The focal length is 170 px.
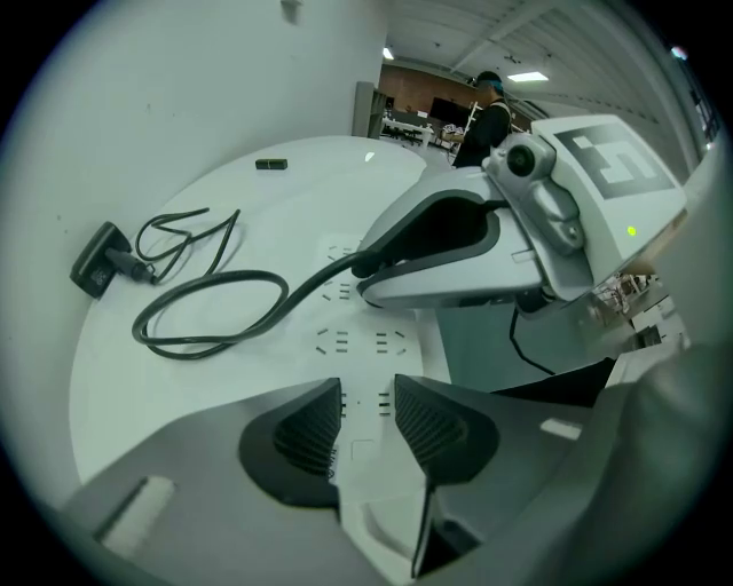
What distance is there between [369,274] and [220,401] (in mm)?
165

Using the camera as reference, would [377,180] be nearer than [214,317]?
No

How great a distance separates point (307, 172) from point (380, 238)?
1.031 ft

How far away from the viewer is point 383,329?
0.464 ft

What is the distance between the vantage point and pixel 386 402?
0.112 metres

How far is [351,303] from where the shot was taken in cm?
15.3

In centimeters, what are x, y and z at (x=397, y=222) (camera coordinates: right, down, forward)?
(2.5, -5.0, 11.8)

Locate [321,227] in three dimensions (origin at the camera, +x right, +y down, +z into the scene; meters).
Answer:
(-0.057, -0.087, 0.221)

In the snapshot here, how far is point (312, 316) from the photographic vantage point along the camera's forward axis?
14.8 cm

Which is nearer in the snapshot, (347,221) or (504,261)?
(504,261)

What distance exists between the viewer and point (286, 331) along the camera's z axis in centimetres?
14.4

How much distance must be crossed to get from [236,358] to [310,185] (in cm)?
29.5

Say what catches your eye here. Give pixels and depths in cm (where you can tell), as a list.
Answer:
- black cord (219, 311)
- white power strip (364, 309): 15.0 cm

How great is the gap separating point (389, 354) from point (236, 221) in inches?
10.68

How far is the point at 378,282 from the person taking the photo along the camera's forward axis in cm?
11.3

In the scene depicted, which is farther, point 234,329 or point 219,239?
point 219,239

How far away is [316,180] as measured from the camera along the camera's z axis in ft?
0.961

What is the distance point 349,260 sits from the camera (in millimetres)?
114
